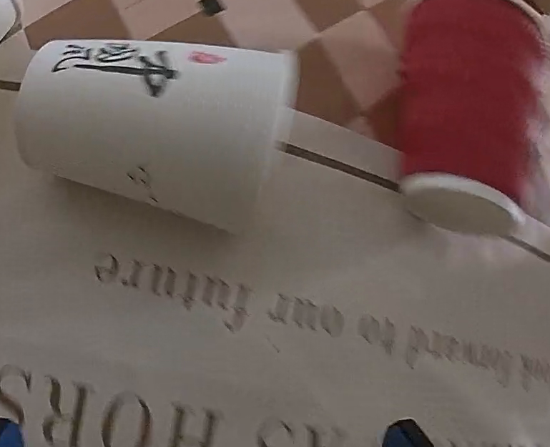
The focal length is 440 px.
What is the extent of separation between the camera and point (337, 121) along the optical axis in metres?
0.228

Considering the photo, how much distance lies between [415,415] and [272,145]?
15.9cm

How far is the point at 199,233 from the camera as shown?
19.0 centimetres

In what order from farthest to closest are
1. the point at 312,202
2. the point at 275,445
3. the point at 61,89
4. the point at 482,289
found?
the point at 482,289 → the point at 312,202 → the point at 275,445 → the point at 61,89

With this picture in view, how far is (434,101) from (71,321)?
188mm

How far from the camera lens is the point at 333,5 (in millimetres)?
252

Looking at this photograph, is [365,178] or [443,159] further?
[365,178]

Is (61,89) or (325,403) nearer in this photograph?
(61,89)

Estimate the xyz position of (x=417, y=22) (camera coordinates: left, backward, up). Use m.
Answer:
(-0.079, -0.212, 0.109)

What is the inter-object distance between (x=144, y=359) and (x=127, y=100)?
0.338 feet

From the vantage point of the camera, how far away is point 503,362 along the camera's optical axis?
0.234m

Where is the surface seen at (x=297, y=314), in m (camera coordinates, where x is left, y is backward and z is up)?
(-0.011, -0.196, -0.040)

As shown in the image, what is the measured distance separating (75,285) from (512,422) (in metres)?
0.261

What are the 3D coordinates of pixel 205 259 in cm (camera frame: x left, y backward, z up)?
(3.0, -18.8, -1.5)

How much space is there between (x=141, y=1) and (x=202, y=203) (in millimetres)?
138

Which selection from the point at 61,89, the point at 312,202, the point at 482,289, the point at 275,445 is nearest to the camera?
the point at 61,89

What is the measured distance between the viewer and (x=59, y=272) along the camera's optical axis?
0.166 m

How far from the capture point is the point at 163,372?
0.171m

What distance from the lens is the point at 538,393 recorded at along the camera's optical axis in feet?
0.793

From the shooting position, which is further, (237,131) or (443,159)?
(443,159)

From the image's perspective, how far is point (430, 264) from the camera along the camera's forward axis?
8.98 inches

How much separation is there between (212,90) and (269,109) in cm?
1.8

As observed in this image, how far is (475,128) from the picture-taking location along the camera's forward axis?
18.2 centimetres
